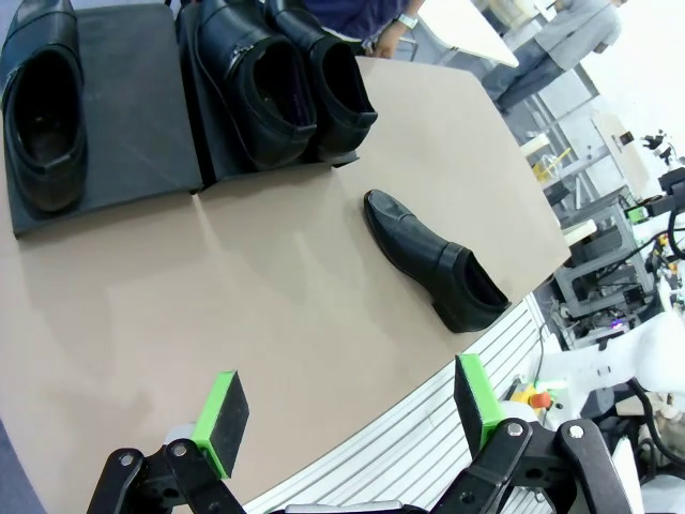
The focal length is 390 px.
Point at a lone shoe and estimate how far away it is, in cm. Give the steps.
Pixel: (434, 260)
Opposite edges: (373, 190), (490, 324)
Span in the image = sqrt((490 - 373)^2 + (324 - 190)^2) = 178 px
True span ≈ 27.0 cm
Depth = focal length * true span / span in the image = 390 * 27.0 / 178 = 59.2 cm
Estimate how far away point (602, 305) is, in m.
2.289
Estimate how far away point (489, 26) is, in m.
1.324
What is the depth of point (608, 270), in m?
2.344
